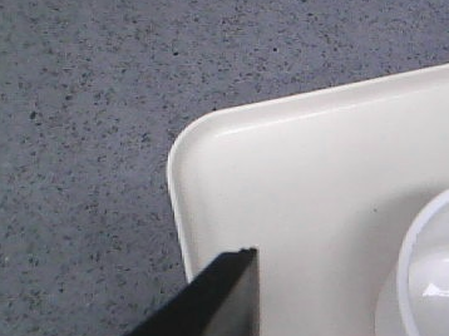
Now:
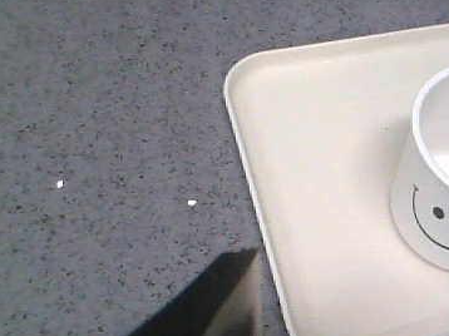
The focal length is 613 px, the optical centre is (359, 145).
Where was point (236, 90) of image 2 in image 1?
[184, 164]
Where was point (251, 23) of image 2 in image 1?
[209, 59]
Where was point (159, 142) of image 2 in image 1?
[85, 240]
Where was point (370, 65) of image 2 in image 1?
[357, 119]
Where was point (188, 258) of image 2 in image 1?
out of view
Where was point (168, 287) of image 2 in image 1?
out of view
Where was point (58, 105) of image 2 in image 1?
out of view
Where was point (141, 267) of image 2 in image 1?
out of view
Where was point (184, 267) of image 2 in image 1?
out of view
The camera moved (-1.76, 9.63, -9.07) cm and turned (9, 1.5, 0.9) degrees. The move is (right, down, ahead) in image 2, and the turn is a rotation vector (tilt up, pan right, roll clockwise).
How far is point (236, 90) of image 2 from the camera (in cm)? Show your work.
Match in image 1: (184, 164)
Lens distortion: small
Without the rotation = (184, 164) rotated by (-9, -1.5, -0.9) degrees = (164, 265)
Disparity in y = 265 - 90 = 175 px
Pixels from centre = 265 - 145 = 120 px
Depth = (focal length × move down - pixels from centre × move ahead) / disparity = (613 × 9.63 - 120 × (-9.07)) / 175 = (5903.19 - (-1088.4)) / 175 = 6991.59 / 175 = 40.0 cm
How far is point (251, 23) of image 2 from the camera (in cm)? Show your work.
Match in image 1: (209, 59)
Lens distortion: small
Without the rotation = (209, 59) rotated by (-9, -1.5, -0.9) degrees = (193, 158)
Disparity in y = 158 - 23 = 135 px
Pixels from centre = 158 - 145 = 13 px
Depth = (focal length × move down - pixels from centre × move ahead) / disparity = (613 × 9.63 - 13 × (-9.07)) / 135 = (5903.19 - (-117.91)) / 135 = 6021.1 / 135 = 44.6 cm
